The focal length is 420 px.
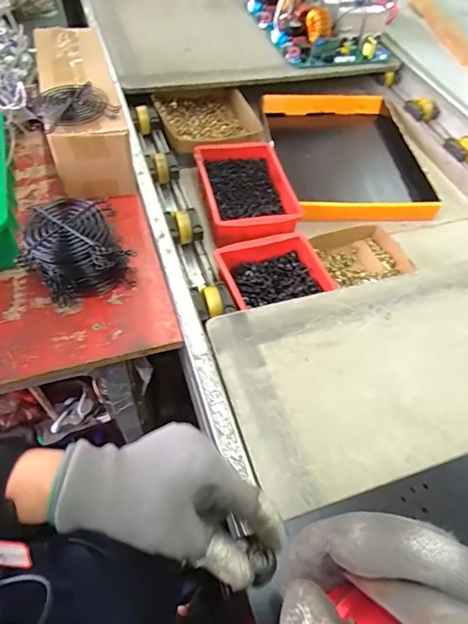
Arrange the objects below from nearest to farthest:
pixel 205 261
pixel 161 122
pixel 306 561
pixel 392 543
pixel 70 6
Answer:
pixel 392 543 → pixel 306 561 → pixel 205 261 → pixel 161 122 → pixel 70 6

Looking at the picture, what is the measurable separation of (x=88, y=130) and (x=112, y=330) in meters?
0.258

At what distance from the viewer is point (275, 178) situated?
0.696 metres

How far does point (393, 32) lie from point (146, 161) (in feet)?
2.387

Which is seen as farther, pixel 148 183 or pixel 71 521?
pixel 148 183

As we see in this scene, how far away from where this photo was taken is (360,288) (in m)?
0.514

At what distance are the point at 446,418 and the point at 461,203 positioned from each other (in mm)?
470

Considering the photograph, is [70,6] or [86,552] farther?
[70,6]

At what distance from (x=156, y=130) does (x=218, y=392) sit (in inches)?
21.01

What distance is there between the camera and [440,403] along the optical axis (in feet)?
1.409

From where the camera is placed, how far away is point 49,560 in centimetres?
44.5

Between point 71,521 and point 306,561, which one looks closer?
point 306,561

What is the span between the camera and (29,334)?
44.8 centimetres

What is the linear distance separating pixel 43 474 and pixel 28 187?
1.478 ft

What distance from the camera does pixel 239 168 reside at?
0.706 m

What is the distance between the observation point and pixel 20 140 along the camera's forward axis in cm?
64.7

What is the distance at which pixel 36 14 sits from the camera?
911 millimetres

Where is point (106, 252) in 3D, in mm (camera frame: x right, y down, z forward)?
(-134, -63, 440)

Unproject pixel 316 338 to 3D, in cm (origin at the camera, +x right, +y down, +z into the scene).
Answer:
(9.1, 3.0, 46.3)

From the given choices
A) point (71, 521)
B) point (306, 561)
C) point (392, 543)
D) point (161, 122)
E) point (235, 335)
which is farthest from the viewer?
point (161, 122)

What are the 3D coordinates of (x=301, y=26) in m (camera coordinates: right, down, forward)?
(0.145, -0.611, 0.892)

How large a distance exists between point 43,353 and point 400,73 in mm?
905

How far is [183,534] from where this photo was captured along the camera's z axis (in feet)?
0.901
